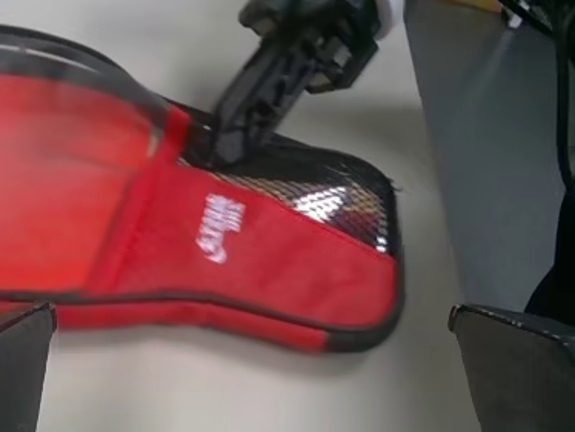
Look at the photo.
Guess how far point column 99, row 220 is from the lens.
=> 24.3 cm.
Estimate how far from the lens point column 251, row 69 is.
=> 29.0 cm.
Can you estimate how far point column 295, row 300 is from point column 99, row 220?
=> 8.7 cm.
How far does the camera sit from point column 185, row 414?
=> 20.1 cm.
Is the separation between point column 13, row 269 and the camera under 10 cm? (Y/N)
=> N.
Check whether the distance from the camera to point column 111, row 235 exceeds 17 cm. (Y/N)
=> Y.
